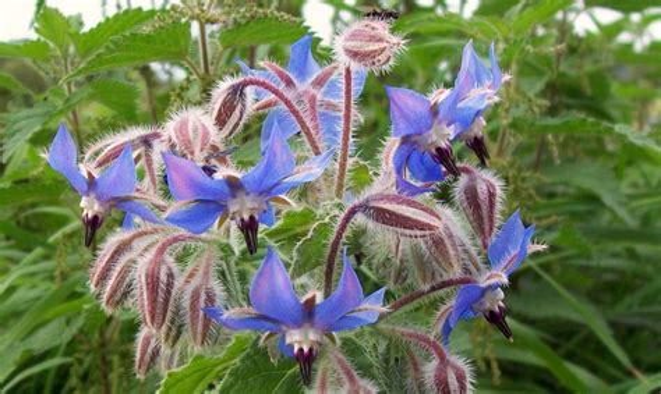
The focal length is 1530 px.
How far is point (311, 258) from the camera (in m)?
0.247
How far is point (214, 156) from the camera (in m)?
0.241
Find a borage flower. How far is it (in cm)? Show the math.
Location: (300, 312)
Edge pixels: (205, 311), (384, 309)
Apparent span = √((384 − 205)² + (311 − 309)²) = 179 px
Actual span ≈ 2.7 cm
Depth = focal length × actual span ÷ apparent span = 1530 × 2.7 ÷ 179 = 23.1 cm
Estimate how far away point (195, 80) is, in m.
0.344
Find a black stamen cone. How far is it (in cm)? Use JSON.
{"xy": [250, 233], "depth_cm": 23.3}
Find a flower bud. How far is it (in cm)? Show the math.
Location: (400, 215)
Edge pixels: (359, 203), (441, 226)
Apparent span = √((441 − 359)² + (226 − 203)²) = 85 px
Actual span ≈ 1.3 cm
Depth = focal length × actual span ÷ apparent span = 1530 × 1.3 ÷ 85 = 23.4 cm
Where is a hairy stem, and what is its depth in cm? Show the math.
Location: (345, 135)
Edge pixels: (339, 198), (350, 67)
Apparent span = √((350 − 339)² + (198 − 67)²) = 131 px
Actual span ≈ 2.2 cm
Depth = focal length × actual span ÷ apparent span = 1530 × 2.2 ÷ 131 = 25.7 cm
